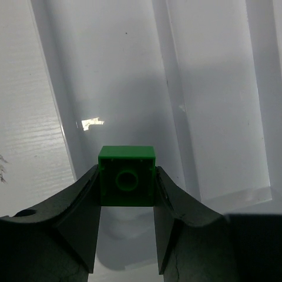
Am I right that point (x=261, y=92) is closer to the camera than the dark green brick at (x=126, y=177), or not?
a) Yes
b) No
b)

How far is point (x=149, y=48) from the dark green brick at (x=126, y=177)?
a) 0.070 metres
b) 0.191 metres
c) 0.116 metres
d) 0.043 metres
c)

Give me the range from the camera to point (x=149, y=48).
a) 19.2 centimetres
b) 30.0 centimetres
a)

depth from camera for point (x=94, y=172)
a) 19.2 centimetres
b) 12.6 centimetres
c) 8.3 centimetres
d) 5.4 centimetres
b)

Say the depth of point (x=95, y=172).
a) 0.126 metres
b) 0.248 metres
a)

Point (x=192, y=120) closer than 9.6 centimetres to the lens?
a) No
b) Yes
a)

